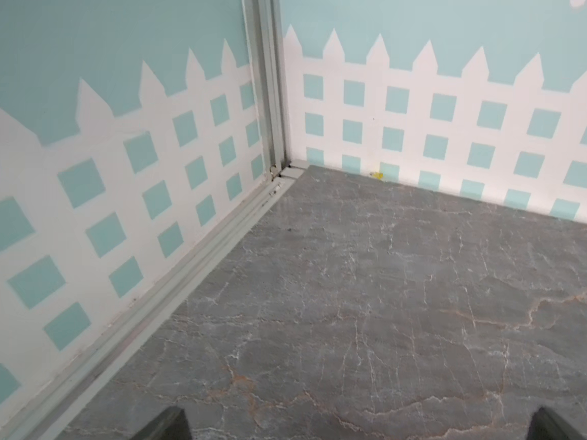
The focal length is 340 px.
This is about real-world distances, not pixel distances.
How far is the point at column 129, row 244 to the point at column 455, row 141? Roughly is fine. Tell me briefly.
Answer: ~39 centimetres
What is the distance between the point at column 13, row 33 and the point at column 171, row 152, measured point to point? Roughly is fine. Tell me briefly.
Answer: Best guess: 15 centimetres.
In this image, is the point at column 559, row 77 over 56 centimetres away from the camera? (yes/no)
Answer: no
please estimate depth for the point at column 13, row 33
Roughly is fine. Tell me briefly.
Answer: Roughly 26 centimetres from the viewpoint.
